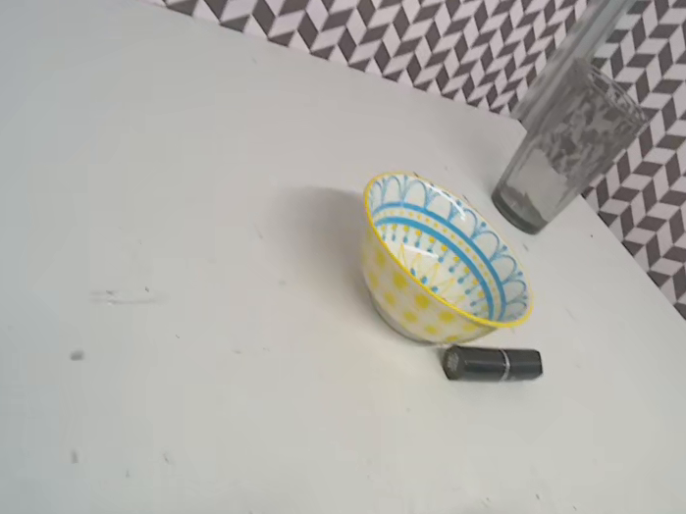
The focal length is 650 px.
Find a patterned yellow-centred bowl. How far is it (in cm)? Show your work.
Pixel: (449, 262)
Opposite edges: (409, 174), (466, 341)
Apparent span = sqrt((466 - 409)**2 + (341 - 174)**2) = 176 px
Actual span ~ 11.2 cm
Distance = focal length * actual span / apparent span = 650 * 11.2 / 176 = 41.4 cm
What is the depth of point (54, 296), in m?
0.285
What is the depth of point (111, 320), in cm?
29.4
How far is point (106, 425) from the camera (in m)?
0.259
